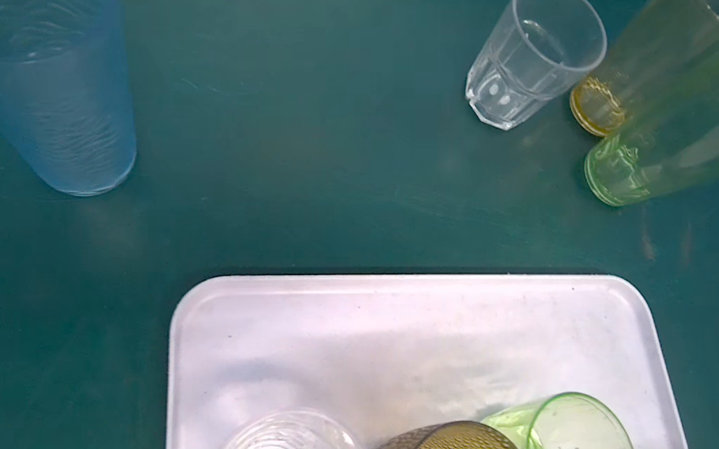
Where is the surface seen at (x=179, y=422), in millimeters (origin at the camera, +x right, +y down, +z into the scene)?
(-108, 111, 272)

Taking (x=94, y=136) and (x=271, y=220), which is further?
(x=271, y=220)

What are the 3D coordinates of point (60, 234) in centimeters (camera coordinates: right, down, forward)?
(-19.0, 0.7, 28.9)

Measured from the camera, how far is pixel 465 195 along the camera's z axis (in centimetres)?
39.7

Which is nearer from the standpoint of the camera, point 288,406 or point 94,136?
point 94,136

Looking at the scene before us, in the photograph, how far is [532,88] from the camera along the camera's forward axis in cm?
38.2

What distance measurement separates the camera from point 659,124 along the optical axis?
37.5cm

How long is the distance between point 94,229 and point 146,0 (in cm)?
18.1

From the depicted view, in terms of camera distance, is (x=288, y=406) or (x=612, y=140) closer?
(x=288, y=406)

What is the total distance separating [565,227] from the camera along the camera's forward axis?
0.419 meters

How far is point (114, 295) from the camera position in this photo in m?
0.287

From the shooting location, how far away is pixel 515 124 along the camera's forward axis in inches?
17.34

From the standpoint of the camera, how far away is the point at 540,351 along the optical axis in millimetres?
366

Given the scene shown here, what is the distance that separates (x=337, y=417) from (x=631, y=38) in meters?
0.364

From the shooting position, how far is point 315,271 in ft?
1.094

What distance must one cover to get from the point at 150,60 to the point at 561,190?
1.180 feet

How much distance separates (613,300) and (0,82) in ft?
1.437

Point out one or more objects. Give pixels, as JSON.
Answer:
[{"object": "pale blue tumbler", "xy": [19, 49]}]
